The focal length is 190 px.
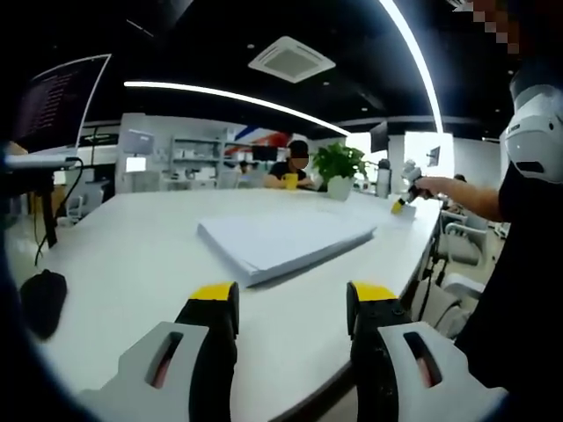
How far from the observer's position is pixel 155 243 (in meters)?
0.245

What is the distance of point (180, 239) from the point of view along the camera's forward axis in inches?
11.02

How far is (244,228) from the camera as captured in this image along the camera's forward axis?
318mm

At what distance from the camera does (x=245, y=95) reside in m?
3.680

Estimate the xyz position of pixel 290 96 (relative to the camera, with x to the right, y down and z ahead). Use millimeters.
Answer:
(17, -2584, 3851)

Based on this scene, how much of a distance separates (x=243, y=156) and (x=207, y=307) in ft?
18.452

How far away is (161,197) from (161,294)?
78.7cm

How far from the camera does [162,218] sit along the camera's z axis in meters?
0.394

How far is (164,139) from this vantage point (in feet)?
13.125

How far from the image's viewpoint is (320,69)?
7.062 ft

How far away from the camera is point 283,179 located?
142.2 centimetres

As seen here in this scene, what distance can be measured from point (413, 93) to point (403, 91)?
0.259 meters

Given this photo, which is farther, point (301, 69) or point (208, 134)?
point (208, 134)

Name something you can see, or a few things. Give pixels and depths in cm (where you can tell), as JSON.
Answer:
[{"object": "white table", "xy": [132, 246], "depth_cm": 21.4}, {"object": "laptop", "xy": [53, 105]}, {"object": "yellow cup", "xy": [290, 181], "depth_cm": 137.2}, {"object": "black mouse", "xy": [42, 299]}]

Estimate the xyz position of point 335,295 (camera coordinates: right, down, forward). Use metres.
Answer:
(0.046, 0.090, 0.168)

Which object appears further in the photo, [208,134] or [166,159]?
[208,134]

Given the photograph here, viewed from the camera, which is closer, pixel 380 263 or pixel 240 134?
pixel 380 263

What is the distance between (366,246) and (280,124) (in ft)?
20.097
